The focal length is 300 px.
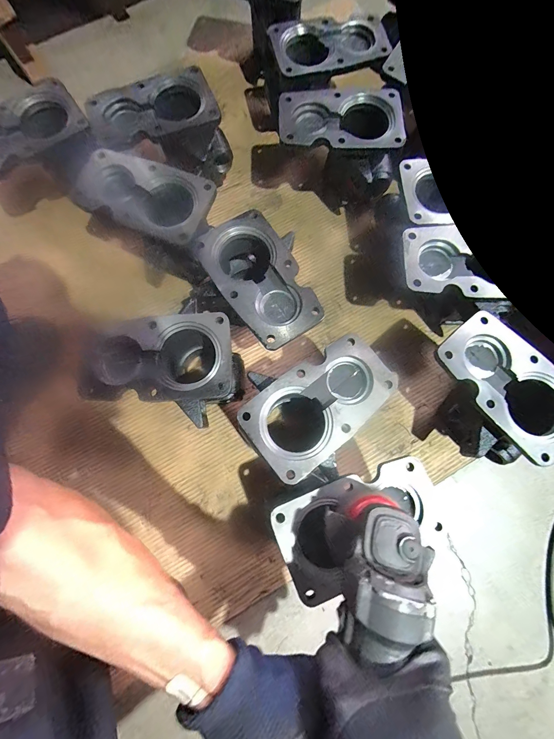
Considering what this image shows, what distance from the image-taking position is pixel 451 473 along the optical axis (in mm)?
477

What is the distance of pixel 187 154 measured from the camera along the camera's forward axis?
470 millimetres

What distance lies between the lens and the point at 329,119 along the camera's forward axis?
18.03 inches

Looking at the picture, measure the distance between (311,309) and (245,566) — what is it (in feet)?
1.268

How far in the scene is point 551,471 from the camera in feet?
1.580

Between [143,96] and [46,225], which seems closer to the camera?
[143,96]

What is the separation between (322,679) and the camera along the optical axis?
220 millimetres

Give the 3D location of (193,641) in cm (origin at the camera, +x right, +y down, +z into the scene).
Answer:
(-6.2, 20.2, 22.1)

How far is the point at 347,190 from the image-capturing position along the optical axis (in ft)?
1.806

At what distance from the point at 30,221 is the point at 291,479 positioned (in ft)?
2.121

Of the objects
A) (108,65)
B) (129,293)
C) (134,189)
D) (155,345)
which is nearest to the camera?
(155,345)

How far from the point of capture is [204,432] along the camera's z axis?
48.0 cm

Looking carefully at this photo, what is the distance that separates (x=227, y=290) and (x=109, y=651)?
0.359 m

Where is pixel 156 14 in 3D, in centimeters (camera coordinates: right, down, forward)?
(-26.8, -78.6, 66.2)

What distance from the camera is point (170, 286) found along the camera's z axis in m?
0.528

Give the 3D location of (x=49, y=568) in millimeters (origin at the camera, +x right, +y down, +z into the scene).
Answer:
(-154, 135, 202)

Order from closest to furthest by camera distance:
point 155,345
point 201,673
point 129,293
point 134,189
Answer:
point 201,673
point 155,345
point 134,189
point 129,293

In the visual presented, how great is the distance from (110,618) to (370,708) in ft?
0.608

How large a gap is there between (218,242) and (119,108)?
10.67 inches

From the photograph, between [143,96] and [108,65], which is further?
[108,65]

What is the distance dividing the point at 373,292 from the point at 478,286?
0.166 m

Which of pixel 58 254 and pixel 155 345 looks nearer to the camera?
pixel 155 345

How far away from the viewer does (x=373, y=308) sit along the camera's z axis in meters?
0.528
